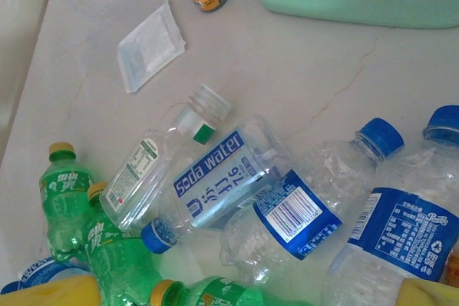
The white label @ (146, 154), as compared with the blue-capped bottle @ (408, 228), is found further to the left in the image.
The white label is the target; the vertical direction the blue-capped bottle needs to travel in the image is up.
Pushing the blue-capped bottle to the white label moves it, in depth from the camera, farther
